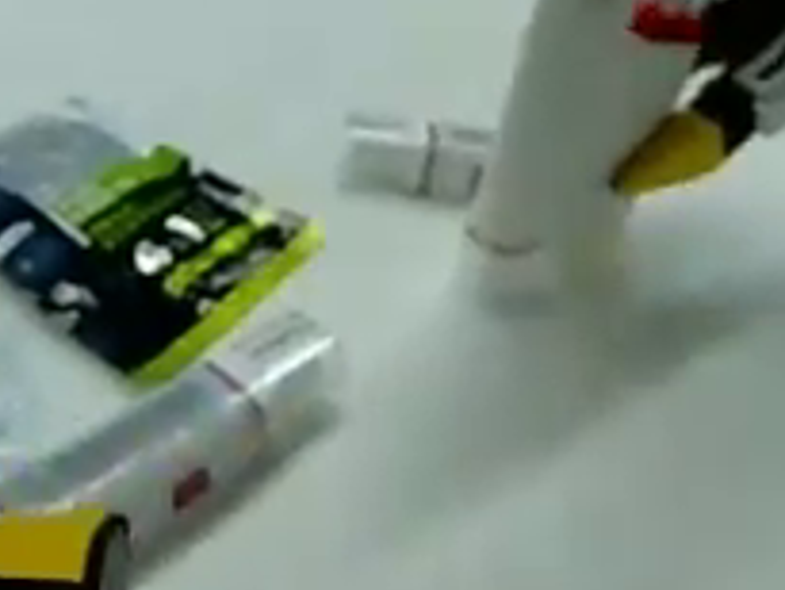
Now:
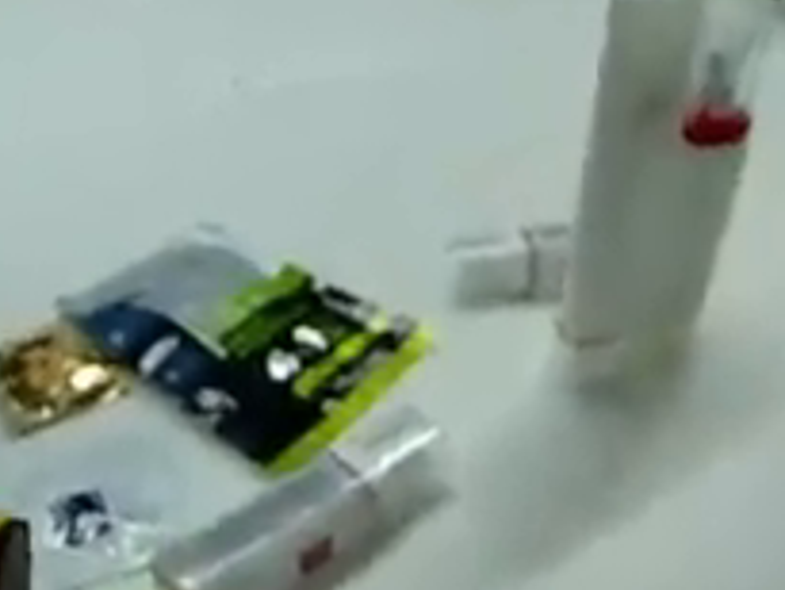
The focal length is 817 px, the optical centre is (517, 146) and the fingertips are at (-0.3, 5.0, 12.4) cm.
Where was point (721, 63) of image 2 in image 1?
out of view
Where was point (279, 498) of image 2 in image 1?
[147, 415]
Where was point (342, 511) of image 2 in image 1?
[224, 435]
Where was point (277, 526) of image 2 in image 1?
[144, 450]
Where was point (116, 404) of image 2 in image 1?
out of view
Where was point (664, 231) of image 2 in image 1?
[600, 133]
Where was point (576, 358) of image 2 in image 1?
[492, 266]
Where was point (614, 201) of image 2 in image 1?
[549, 94]
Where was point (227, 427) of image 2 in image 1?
[86, 328]
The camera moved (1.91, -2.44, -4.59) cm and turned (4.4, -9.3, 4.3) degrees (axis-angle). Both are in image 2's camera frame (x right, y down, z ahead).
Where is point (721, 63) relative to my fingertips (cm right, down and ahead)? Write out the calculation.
Match in image 1: out of view, so can't triangulate
Depth by eye: about 34.9 cm
Right of the camera: about 9.0 cm
Down from the camera: about -3.6 cm
Offset = (right, down, depth) - fingertips = (9.0, -3.6, 34.9) - (-0.3, 5.0, 12.4) = (9.3, -8.6, 22.5) cm
Between the fingers? no
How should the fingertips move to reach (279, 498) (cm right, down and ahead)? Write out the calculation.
Match in image 1: (147, 415)
Lens distortion: too large to triangulate
Depth by eye: about 26.0 cm
Right of the camera: about -8.3 cm
Down from the camera: about 12.4 cm
Offset = (right, down, depth) - fingertips = (-8.3, 12.4, 26.0) - (-0.3, 5.0, 12.4) = (-8.0, 7.4, 13.6) cm
Between the fingers? no
